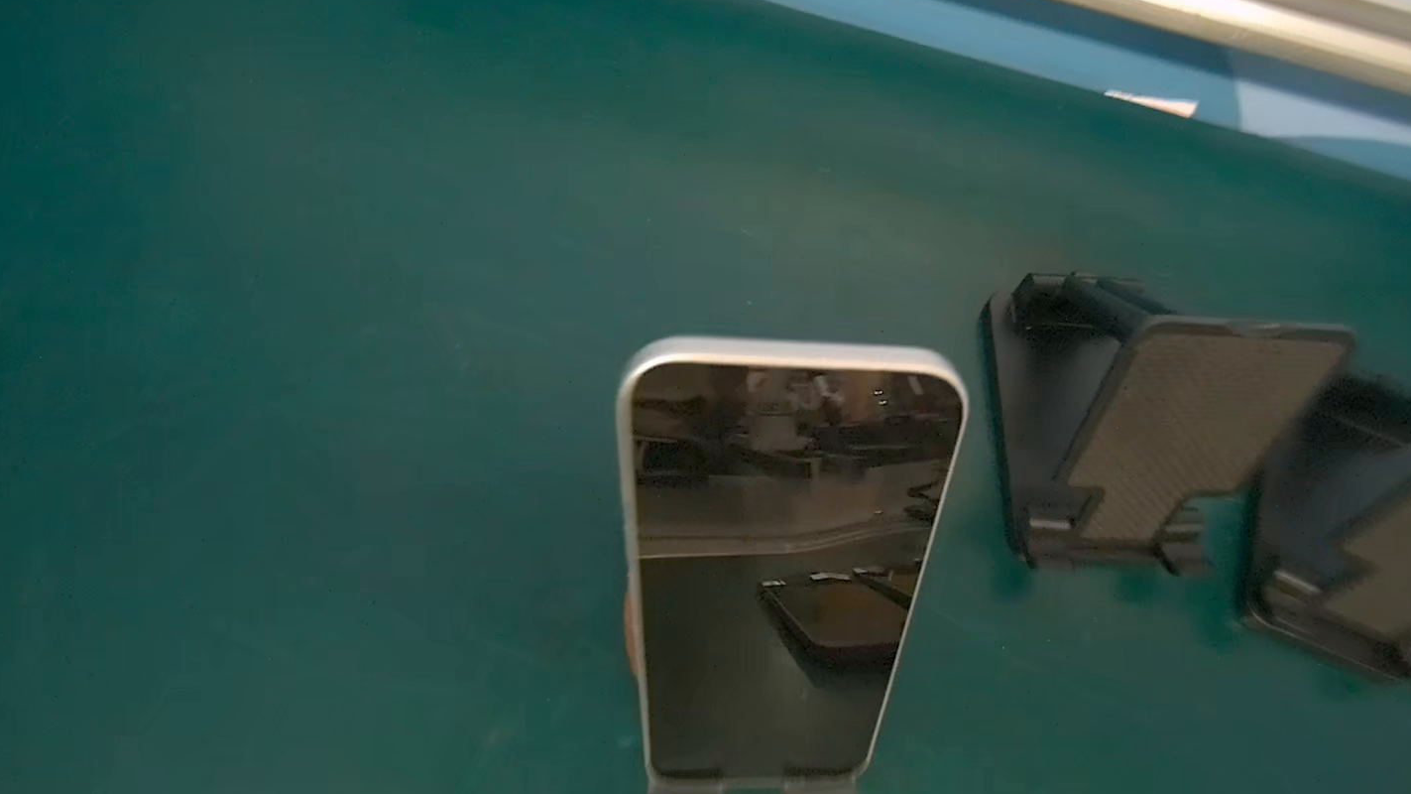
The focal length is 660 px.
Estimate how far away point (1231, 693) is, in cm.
24.4
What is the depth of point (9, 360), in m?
0.246
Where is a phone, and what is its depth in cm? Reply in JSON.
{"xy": [787, 449], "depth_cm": 12.6}
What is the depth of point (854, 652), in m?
0.165
